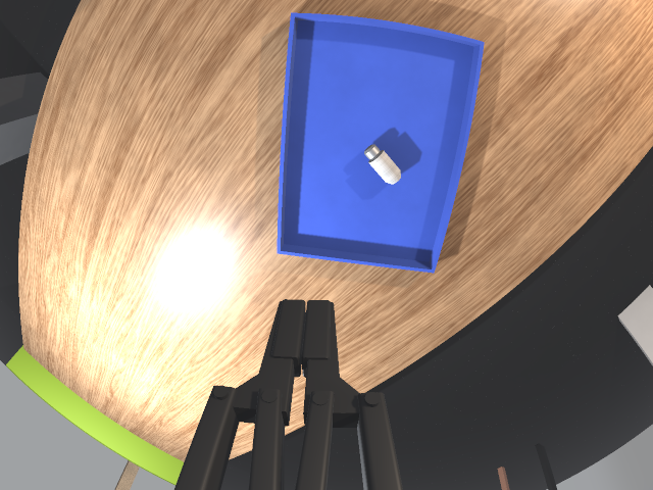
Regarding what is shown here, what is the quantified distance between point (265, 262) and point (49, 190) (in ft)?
1.51

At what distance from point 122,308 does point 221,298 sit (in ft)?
0.83

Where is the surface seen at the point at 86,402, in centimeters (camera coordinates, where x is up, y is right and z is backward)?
(-58.1, -88.5, -85.1)

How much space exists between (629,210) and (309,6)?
1.48 m

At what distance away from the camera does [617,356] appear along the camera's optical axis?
1351 mm

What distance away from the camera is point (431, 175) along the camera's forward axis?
1.275 feet

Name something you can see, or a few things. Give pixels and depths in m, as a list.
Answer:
- plug (383, 164): 0.366 m
- tray (361, 108): 0.358 m

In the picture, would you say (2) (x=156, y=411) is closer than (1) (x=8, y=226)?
Yes

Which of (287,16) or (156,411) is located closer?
(287,16)

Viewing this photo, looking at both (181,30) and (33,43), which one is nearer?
(181,30)

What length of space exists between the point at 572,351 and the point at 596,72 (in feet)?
5.43

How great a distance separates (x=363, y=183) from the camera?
403 millimetres

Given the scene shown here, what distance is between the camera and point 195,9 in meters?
0.31

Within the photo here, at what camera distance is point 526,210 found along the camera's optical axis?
1.305 ft

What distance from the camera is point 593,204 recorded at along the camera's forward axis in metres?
0.38

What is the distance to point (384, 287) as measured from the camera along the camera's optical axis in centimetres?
47.9

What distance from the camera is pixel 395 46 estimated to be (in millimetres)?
318

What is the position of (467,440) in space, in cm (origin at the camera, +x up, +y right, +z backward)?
(-134.5, 97.3, -178.3)
